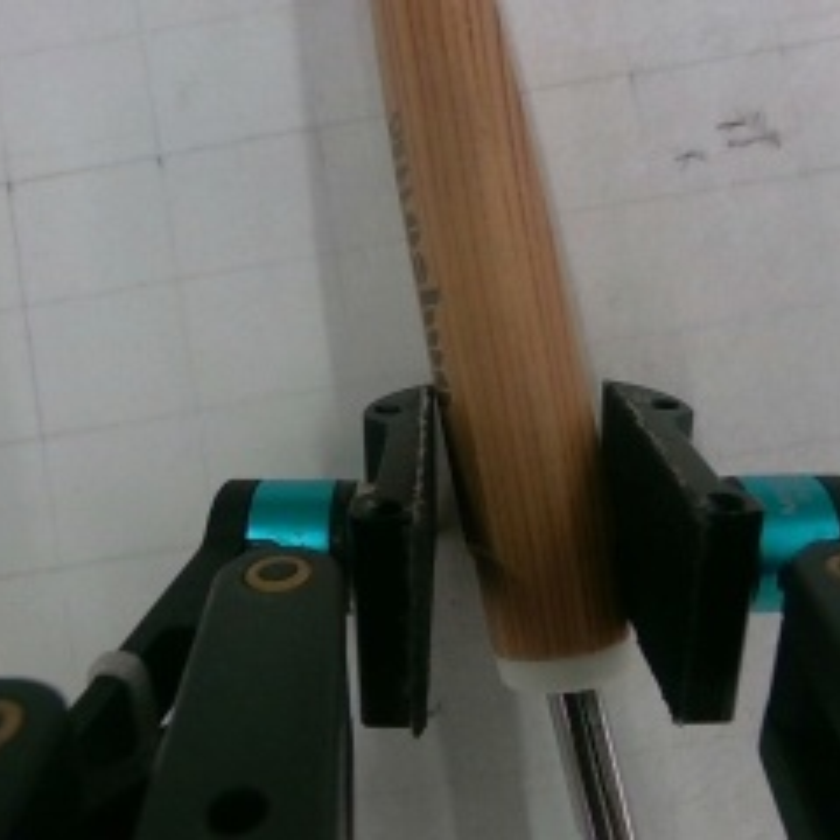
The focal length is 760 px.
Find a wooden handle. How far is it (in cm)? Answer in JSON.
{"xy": [495, 306], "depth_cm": 9.2}
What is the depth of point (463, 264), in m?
0.094
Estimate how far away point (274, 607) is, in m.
0.062
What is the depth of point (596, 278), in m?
0.113
